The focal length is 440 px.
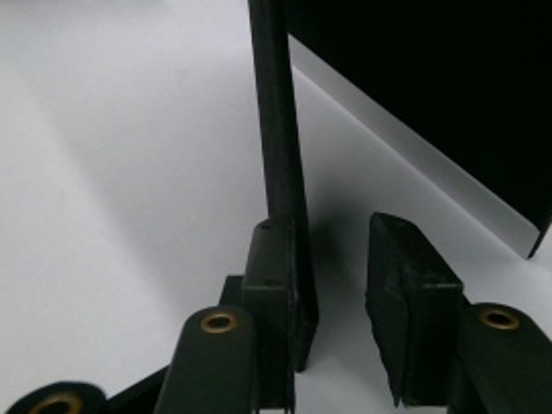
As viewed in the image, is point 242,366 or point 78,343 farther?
point 78,343

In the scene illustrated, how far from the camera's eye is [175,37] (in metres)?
0.252

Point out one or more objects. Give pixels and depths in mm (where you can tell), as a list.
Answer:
- white sheet (47,179): 208 mm
- black panel (461,76)
- thin strip (274,106): 120 mm

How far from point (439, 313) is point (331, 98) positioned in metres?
0.150

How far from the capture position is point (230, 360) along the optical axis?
0.061 meters

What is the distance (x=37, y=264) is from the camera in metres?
0.183

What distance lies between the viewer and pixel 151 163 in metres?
0.203

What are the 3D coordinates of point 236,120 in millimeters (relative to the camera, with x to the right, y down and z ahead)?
(-18, -40, 209)

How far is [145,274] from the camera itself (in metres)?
0.172

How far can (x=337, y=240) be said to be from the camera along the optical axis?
16.6cm

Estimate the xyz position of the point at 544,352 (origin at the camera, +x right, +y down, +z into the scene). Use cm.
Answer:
(3.8, 2.0, 6.0)

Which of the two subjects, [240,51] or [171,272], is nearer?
[171,272]

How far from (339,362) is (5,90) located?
23.1cm

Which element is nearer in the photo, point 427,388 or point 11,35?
point 427,388

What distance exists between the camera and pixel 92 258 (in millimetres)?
180

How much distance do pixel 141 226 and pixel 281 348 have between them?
0.125m

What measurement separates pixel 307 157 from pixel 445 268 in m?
0.121

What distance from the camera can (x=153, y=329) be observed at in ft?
0.520
